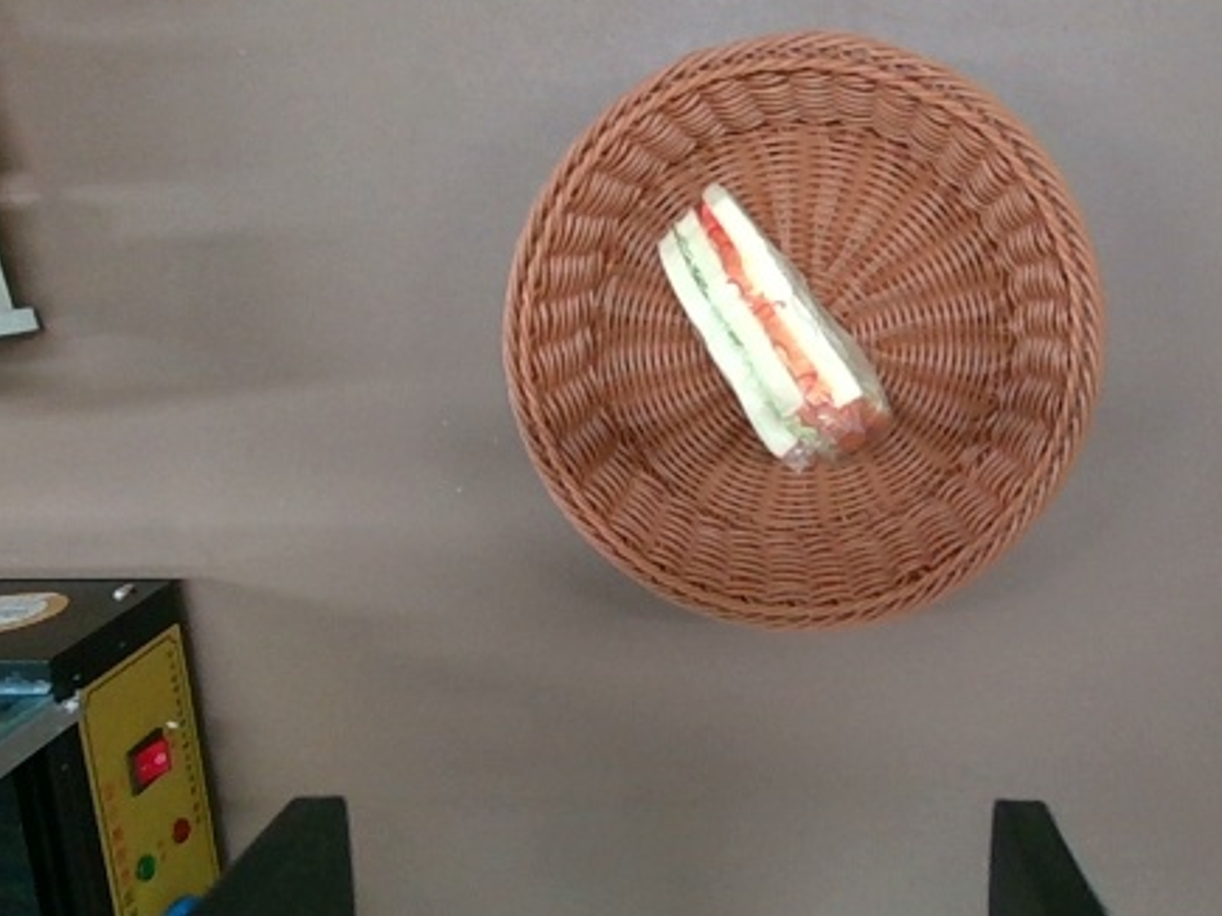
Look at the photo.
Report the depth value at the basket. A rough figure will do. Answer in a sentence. Its depth is about 56cm.
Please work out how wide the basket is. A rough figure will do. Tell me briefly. Looks like 29cm.
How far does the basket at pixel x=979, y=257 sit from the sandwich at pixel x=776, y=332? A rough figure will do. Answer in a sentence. I get 14cm.
